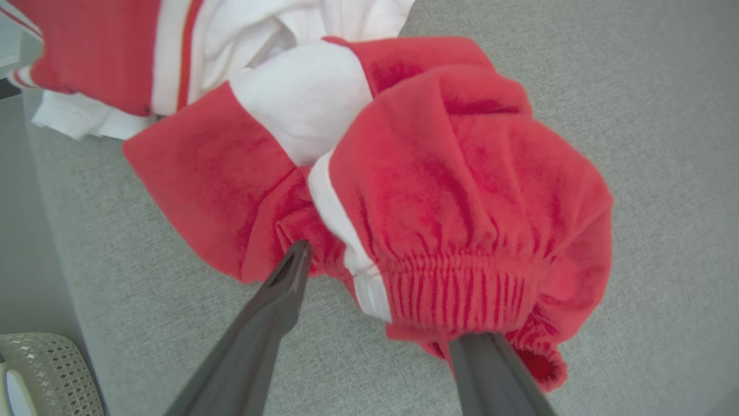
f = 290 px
- Which one's nearer, the spot at pixel (617, 396) or the spot at pixel (649, 77)?
- the spot at pixel (617, 396)
- What is the depth value of the spot at pixel (646, 403)? [centimetres]
- about 13.5cm
- how far away is the spot at pixel (316, 323) from the camera in this shot
[centimetres]
- about 14.1cm
- Estimate the distance between the camera and the spot at pixel (650, 309). [centimetres]
- about 13.9cm
